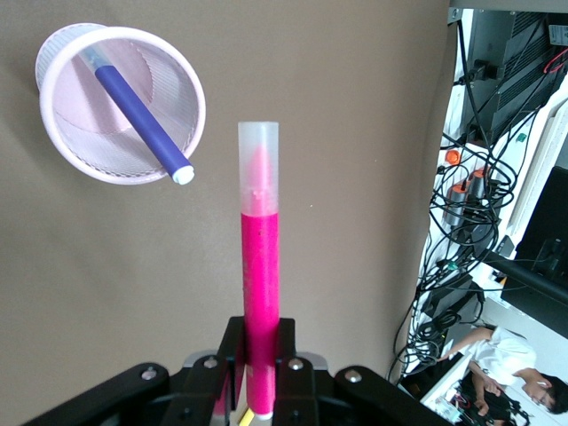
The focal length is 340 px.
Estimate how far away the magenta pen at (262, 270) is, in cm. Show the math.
Physical size: about 1.5 cm
Edge pixels: (242, 270), (279, 270)
Apparent size = 279 - 242 = 37 px
Depth = focal length * physical size / apparent size = 340 * 1.5 / 37 = 13.8 cm
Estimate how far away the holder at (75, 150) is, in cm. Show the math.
Physical size: about 8.9 cm
Edge pixels: (41, 103), (204, 103)
Apparent size = 204 - 41 = 163 px
Depth = focal length * physical size / apparent size = 340 * 8.9 / 163 = 18.6 cm
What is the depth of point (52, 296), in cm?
32.3
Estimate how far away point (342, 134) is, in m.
0.459
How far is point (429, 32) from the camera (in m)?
0.469
